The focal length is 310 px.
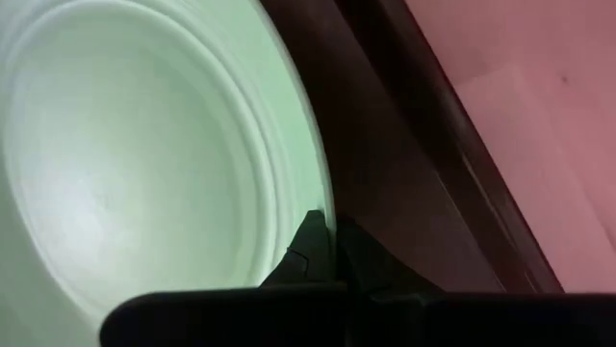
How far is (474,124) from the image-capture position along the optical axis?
0.14 m

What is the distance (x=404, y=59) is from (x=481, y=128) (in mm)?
48

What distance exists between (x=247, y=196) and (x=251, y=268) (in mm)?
34

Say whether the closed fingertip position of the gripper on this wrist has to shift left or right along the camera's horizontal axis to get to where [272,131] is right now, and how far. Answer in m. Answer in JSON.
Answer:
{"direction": "left", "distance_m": 0.025}

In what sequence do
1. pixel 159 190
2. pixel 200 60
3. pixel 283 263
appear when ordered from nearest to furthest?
pixel 283 263
pixel 200 60
pixel 159 190

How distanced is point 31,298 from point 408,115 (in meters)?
0.23

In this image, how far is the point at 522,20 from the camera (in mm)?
131

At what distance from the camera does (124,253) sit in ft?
0.54

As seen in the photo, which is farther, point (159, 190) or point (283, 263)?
point (159, 190)

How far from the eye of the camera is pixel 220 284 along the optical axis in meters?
0.15

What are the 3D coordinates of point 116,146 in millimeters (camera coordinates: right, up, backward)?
(-94, 15, -150)

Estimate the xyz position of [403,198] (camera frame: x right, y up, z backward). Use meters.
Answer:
(0.048, -0.011, -0.161)

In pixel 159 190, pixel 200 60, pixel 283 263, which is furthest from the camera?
pixel 159 190

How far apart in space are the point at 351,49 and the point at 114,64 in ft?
0.36

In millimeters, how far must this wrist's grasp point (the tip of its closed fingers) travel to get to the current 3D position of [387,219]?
65

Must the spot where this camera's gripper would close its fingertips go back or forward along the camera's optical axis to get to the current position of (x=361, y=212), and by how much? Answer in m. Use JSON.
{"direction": "forward", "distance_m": 0.058}

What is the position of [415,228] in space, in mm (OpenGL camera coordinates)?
(55, -28, -164)

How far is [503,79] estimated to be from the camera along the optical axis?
0.14 metres

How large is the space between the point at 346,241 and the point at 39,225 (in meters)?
0.19

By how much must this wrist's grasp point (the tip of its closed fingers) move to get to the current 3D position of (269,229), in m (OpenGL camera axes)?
(-0.028, -0.005, -0.028)

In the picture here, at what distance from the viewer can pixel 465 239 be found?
159 millimetres

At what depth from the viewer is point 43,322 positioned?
0.574 ft

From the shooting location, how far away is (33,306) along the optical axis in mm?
175

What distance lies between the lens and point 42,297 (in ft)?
0.59

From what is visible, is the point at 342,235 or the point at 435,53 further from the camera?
the point at 435,53

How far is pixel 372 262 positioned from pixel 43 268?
20.6cm
